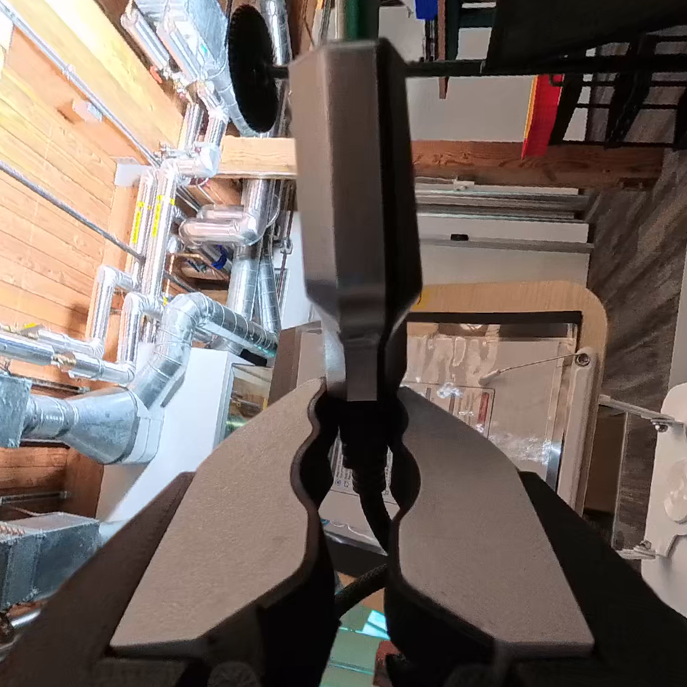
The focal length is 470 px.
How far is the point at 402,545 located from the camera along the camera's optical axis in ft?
0.24

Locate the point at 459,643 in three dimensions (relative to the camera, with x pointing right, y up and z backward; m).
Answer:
(0.016, -0.042, -0.059)

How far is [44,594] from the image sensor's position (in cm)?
210.8

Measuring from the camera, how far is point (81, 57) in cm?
264.6

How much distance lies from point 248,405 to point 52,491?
1769 millimetres

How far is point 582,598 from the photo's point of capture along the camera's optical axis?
0.06 m

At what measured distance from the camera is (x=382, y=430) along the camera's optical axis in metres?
0.12

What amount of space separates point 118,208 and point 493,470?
386.5cm

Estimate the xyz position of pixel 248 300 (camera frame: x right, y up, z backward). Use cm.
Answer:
(-73.4, 28.4, -379.5)

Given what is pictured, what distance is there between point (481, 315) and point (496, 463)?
38.5cm

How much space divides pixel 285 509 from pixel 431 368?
1.325ft

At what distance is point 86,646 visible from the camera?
0.06 meters

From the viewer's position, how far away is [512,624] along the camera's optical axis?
0.193 feet

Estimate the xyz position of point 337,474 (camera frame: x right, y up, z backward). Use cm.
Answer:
(-0.6, -14.7, -49.1)

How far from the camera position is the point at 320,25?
18.305 ft

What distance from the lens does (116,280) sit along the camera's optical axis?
296.7 cm
